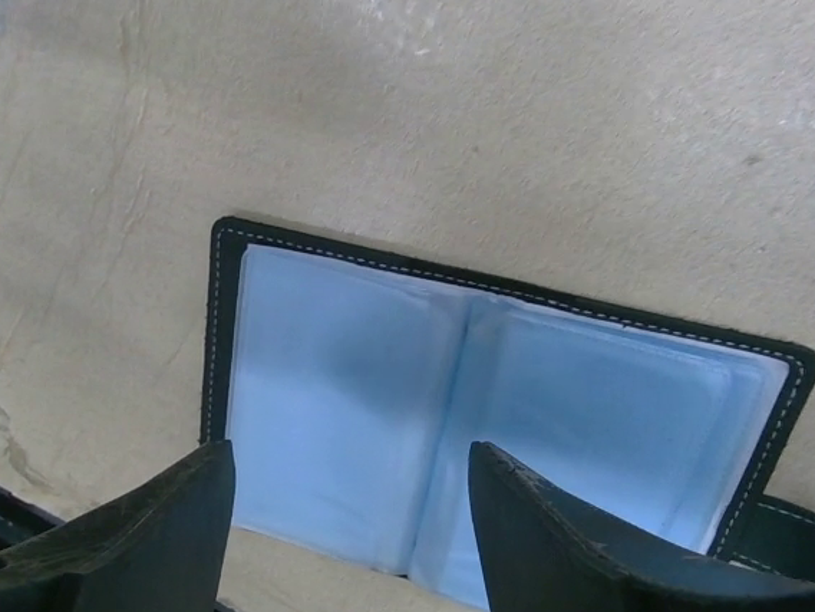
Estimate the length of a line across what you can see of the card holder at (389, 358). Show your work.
True size ≈ 15.7 cm
Edges: (205, 376), (758, 503)
Apparent size = √((758 - 205)² + (503 - 376)²) = 567 px
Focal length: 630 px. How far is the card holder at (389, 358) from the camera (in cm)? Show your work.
Distance from the camera = focal length · true size / apparent size = 630 · 15.7 / 567 = 17.4 cm
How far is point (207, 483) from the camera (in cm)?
11.5
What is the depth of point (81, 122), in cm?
18.4
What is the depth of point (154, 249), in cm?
19.1
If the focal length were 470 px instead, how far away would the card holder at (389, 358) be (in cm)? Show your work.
Distance from the camera = focal length · true size / apparent size = 470 · 15.7 / 567 = 13.0 cm
